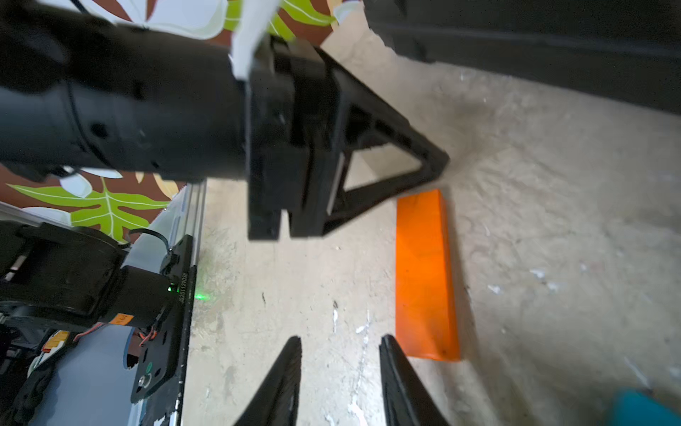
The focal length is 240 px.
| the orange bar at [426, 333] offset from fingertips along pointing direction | 20 mm. |
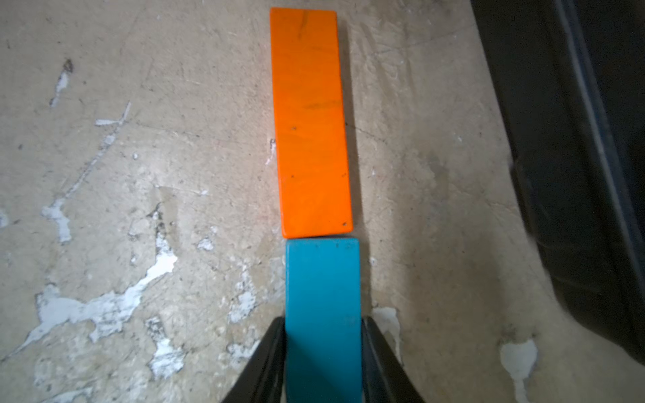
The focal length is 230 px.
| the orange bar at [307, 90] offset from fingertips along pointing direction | 39 mm. |
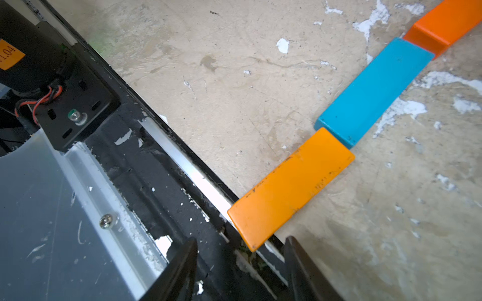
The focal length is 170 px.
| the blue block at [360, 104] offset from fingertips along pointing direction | 58 mm. |
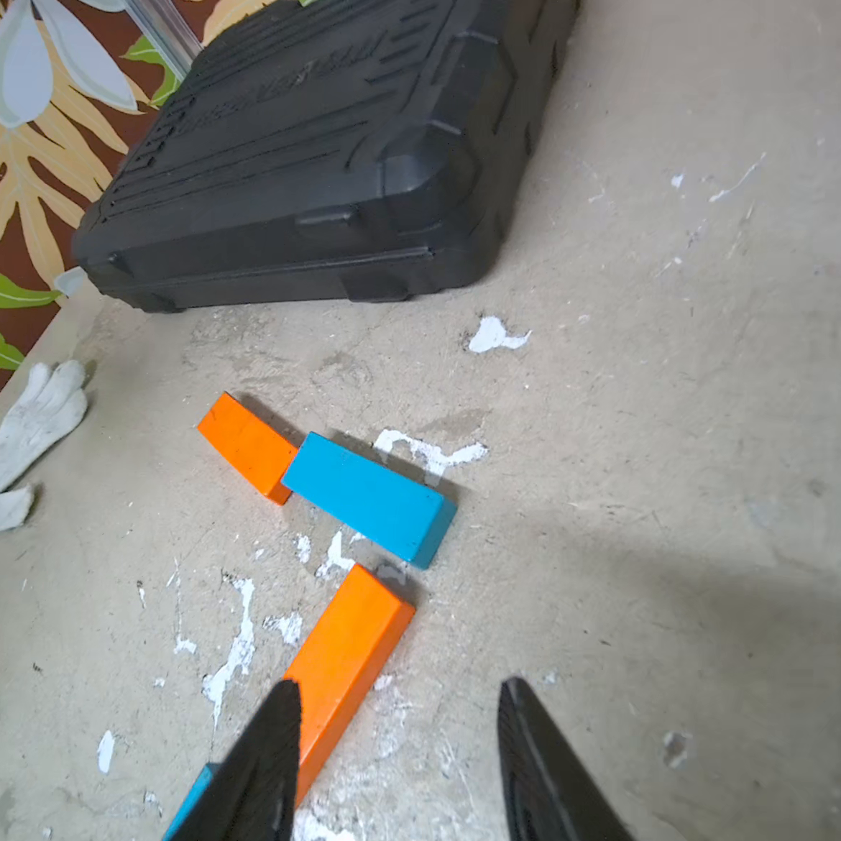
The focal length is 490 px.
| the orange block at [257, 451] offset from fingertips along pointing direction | 172 mm. |
